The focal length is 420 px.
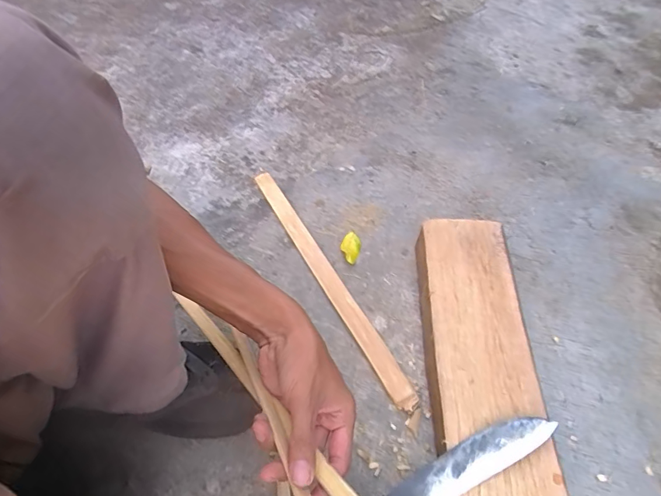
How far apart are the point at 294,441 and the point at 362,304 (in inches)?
10.48

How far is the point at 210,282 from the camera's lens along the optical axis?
1.242 ft

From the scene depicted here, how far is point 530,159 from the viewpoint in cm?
72.0

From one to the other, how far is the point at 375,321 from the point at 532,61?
0.702m

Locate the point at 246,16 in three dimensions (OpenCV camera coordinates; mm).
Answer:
(-200, -557, 1010)

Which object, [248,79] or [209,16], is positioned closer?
[248,79]

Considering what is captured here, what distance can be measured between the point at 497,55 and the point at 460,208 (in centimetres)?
45.2

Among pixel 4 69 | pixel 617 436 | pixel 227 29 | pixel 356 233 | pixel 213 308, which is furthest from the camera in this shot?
pixel 227 29

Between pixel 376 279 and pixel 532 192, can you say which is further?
pixel 532 192

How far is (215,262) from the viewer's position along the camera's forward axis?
14.83 inches

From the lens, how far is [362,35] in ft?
3.100

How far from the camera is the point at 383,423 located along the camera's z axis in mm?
491

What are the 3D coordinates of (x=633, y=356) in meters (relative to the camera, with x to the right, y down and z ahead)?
(0.391, 0.140, 0.517)

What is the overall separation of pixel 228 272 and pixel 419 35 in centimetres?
82.0

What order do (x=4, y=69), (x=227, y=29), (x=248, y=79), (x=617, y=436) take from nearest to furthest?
(x=4, y=69), (x=617, y=436), (x=248, y=79), (x=227, y=29)

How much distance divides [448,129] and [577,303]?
0.385 meters

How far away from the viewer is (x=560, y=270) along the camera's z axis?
0.592 m

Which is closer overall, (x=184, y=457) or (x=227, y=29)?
(x=184, y=457)

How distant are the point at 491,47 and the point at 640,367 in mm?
725

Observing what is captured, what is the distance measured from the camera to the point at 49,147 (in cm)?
15.2

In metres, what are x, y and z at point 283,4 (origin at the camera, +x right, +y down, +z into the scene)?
(-0.114, -0.598, 1.028)

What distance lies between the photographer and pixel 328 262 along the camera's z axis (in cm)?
61.2

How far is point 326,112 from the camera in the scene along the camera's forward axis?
0.810m
